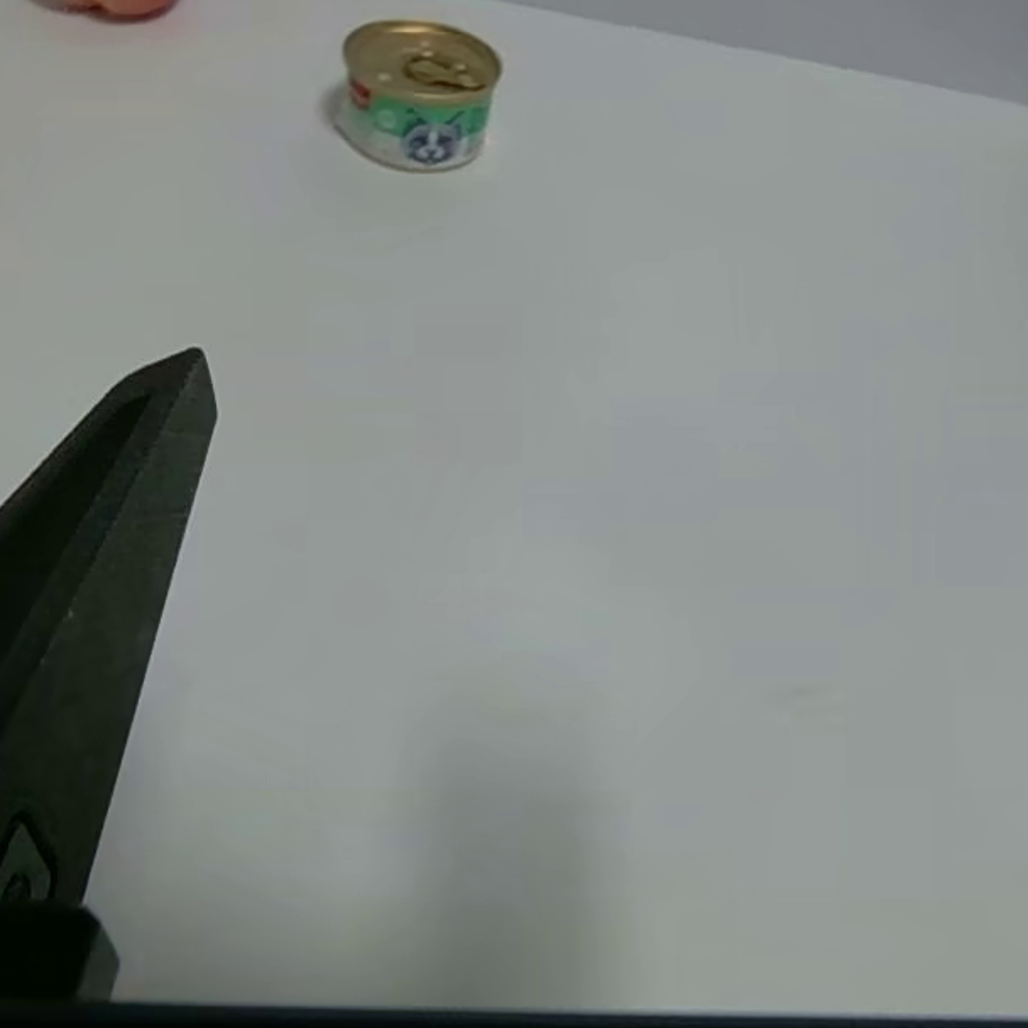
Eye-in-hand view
Input: is the can thinner than 0.024 metres across
Reply YES or NO.
Output: NO
